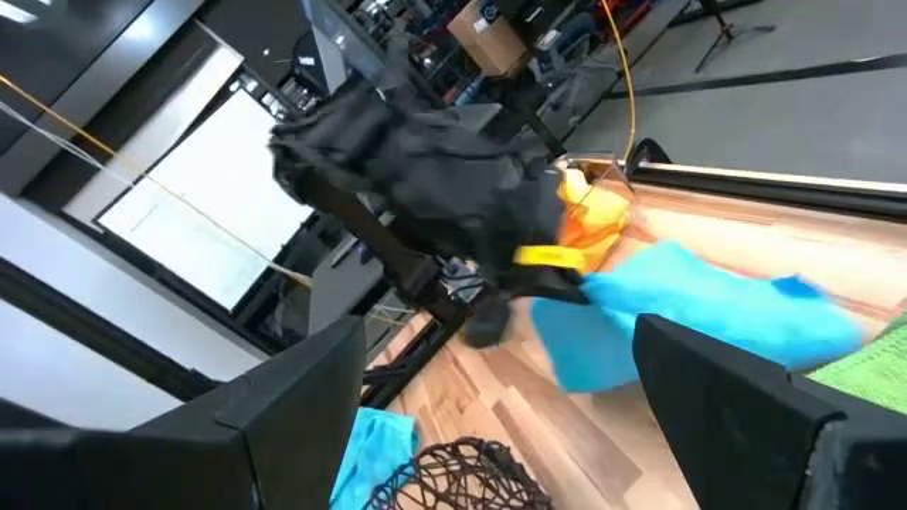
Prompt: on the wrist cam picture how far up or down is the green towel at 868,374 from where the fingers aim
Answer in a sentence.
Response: The tool-frame vertical offset from the gripper line to the green towel at 868,374 comes out to 6.8 cm down.

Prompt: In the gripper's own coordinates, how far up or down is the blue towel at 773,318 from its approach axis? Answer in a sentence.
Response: In the gripper's frame, the vertical correction needed to align with the blue towel at 773,318 is 13.3 cm down.

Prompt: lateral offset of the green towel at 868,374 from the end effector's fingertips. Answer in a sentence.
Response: Centering the tool tip on the green towel at 868,374 calls for a sideways translation of 17.4 cm right.

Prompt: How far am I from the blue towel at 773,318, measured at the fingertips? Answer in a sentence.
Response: The straight-line distance between the gripper tips and the blue towel at 773,318 is 38.6 cm.

